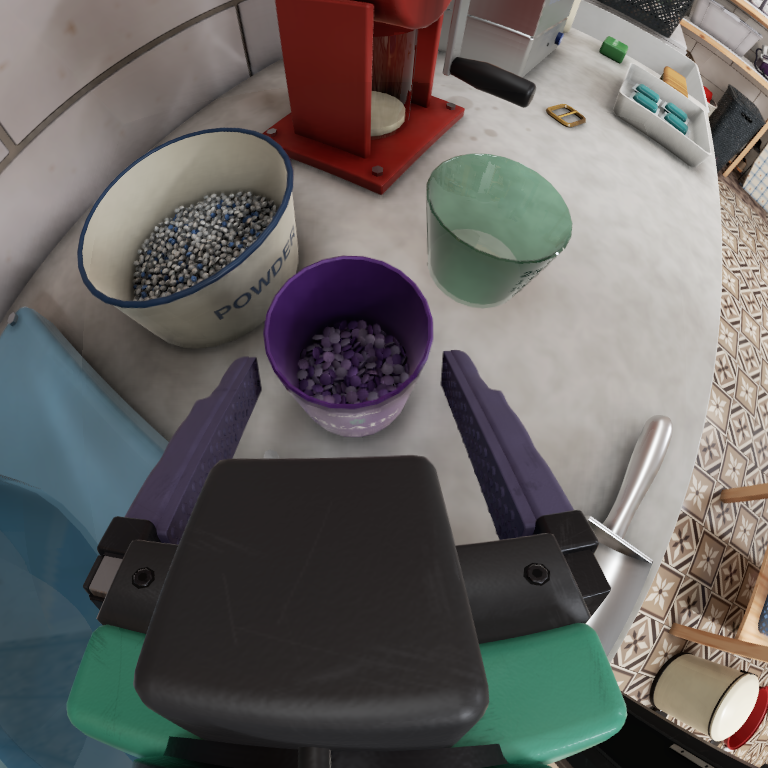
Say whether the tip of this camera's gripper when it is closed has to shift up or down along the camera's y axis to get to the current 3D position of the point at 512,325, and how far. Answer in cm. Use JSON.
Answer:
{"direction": "up", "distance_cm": 3.5}

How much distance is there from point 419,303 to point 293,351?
2.96 inches

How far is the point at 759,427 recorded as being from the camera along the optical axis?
1.170 metres

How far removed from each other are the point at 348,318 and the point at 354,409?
0.289 feet

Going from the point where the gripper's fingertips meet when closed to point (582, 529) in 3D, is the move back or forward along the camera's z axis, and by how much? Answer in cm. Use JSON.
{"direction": "back", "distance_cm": 9.5}

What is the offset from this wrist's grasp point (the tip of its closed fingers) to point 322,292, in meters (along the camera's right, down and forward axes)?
(-0.016, -0.040, 0.020)

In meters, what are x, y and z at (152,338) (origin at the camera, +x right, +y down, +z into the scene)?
(-0.168, -0.033, 0.243)

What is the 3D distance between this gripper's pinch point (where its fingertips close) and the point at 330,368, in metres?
0.052

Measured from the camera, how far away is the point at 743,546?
1.010 meters

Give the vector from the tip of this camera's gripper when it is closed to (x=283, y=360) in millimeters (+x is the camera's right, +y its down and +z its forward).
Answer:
(-33, -5, 13)

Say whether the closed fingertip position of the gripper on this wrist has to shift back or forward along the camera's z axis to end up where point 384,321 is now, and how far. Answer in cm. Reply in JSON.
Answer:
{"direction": "forward", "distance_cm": 4.7}

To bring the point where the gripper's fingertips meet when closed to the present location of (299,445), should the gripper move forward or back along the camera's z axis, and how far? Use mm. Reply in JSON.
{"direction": "forward", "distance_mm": 58}

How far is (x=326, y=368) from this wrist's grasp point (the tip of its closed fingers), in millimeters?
50

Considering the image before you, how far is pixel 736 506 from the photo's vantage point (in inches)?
41.84

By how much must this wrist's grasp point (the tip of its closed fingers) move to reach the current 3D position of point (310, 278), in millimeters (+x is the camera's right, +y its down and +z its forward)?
(-19, -43, 5)

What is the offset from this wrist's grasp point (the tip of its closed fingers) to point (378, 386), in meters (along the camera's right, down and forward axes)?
(0.012, 0.007, 0.042)

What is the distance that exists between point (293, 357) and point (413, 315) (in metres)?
0.069

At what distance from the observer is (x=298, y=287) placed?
0.171m

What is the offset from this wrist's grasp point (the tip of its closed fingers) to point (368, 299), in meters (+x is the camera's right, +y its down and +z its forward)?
(0.007, -0.039, 0.032)

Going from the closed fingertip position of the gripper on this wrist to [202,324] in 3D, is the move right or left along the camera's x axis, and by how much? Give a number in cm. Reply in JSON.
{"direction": "left", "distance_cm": 9.2}
